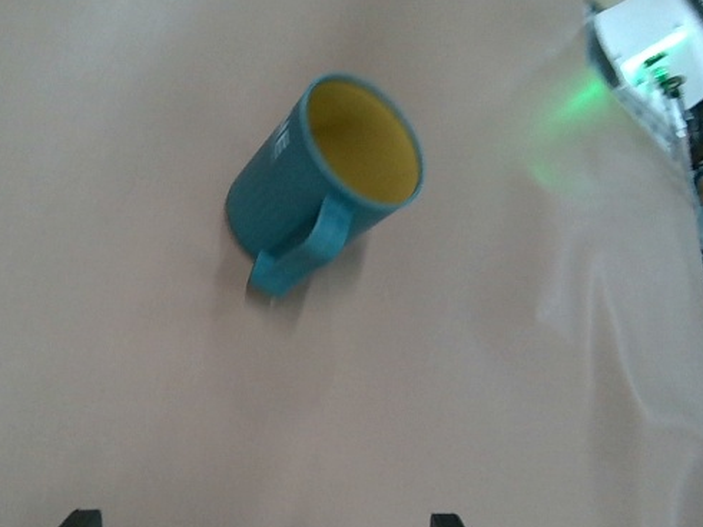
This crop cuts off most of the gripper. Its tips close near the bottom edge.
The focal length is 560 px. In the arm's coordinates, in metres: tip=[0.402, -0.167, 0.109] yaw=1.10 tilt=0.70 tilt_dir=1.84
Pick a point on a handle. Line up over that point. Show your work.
Handle: at (277, 272)
Where the gripper would land: (149, 525)
Error right in the image ≈ 0.051 m
Error up in the image ≈ 0.128 m
Image right, in the arm's axes = (cos(yaw), sin(yaw)) = (cos(1.10), sin(1.10)) = (0.454, 0.891)
Image up, in the arm's axes = (-sin(yaw), cos(yaw)) = (-0.891, 0.454)
Move = error right · image right + error up · image up = 0.051 · (0.454, 0.891) + 0.128 · (-0.891, 0.454) = (-0.091, 0.104) m
Goal = tip + move = (0.402, -0.167) + (-0.091, 0.104) = (0.311, -0.063) m
Length of the move = √((-0.091)² + 0.104²) = 0.138 m
Already lined up (within 0.02 m)? 0.138 ≥ 0.02, so no
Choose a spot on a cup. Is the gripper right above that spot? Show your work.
Cup: at (287, 194)
Where the gripper would land: (149, 525)
Error right in the image ≈ 0.043 m
Error up in the image ≈ 0.161 m
Image right, in the arm's axes = (cos(yaw), sin(yaw)) = (cos(1.10), sin(1.10)) = (0.454, 0.891)
Image up, in the arm's axes = (-sin(yaw), cos(yaw)) = (-0.891, 0.454)
Move = error right · image right + error up · image up = 0.043 · (0.454, 0.891) + 0.161 · (-0.891, 0.454) = (-0.124, 0.111) m
Goal = tip + move = (0.402, -0.167) + (-0.124, 0.111) = (0.278, -0.056) m
Length of the move = √((-0.124)² + 0.111²) = 0.166 m
Lined up (within 0.02 m)? 0.166 ≥ 0.02, so no
